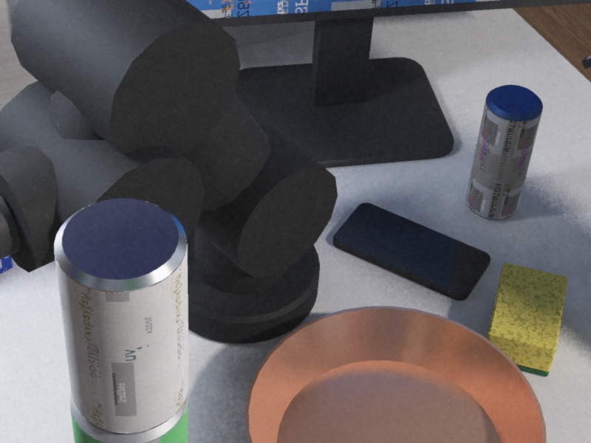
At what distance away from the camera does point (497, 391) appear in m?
1.014

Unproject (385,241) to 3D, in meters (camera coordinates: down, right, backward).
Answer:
(0.019, 0.087, -1.156)

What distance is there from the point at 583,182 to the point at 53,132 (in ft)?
2.048

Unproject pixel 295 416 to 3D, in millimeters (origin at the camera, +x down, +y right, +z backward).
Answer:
(162, 0, -1007)

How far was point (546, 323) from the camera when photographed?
1049 mm

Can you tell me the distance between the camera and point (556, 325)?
1048 millimetres

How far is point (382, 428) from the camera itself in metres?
1.002

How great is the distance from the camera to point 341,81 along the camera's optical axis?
128.1cm

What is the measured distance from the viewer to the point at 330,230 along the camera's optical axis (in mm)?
1175

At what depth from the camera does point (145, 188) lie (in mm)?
819

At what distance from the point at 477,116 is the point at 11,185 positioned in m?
0.650

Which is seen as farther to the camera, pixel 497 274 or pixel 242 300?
pixel 497 274

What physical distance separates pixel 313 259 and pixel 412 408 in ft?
0.550

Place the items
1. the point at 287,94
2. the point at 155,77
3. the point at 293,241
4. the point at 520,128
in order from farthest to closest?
the point at 287,94
the point at 520,128
the point at 293,241
the point at 155,77

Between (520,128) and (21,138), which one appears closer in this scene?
(21,138)

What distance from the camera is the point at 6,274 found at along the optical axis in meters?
1.111

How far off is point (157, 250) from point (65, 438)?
435 mm
